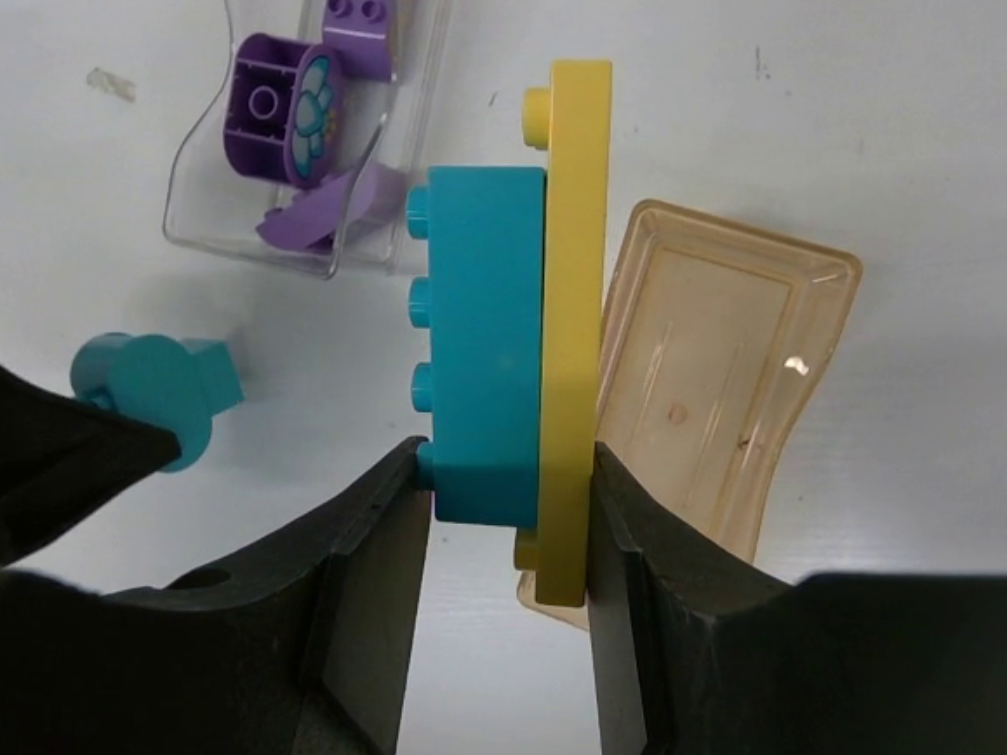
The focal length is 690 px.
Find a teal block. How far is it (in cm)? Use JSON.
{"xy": [482, 355], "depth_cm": 11.6}
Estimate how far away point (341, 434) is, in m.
0.342
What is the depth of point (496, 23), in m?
0.307
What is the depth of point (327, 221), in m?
0.298
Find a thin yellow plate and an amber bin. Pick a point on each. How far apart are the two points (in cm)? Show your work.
Thin yellow plate: pixel (573, 267), depth ≈ 11.0 cm
Amber bin: pixel (727, 373), depth ≈ 30.0 cm
Gap in the image plane ≈ 8.2 cm
Depth gap = 30.0 − 11.0 = 19.0 cm
Straight-line distance = √(gap in the image plane² + depth gap²) = √(8.2² + 19.0²) = 20.7 cm
